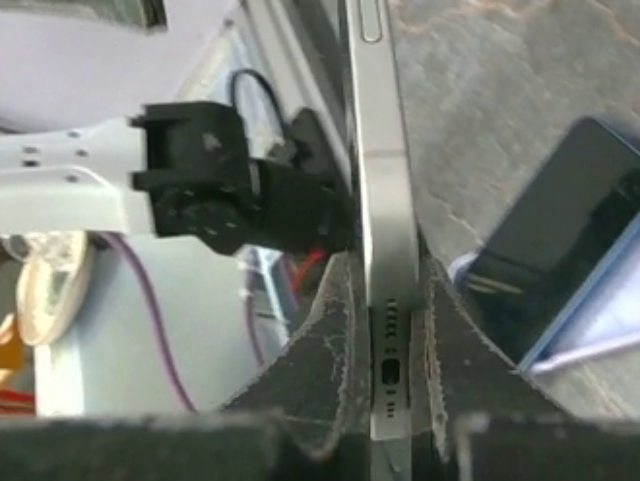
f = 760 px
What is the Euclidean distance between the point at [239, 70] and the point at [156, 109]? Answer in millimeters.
about 254 millimeters

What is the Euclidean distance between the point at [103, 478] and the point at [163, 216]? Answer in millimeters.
about 463 millimeters

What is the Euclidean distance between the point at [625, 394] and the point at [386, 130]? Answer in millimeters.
about 297 millimeters

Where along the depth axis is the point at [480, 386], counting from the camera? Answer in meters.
about 0.085 meters

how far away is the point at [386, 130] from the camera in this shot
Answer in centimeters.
about 11.4 centimeters

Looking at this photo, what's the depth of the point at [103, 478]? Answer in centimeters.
about 3.6 centimeters

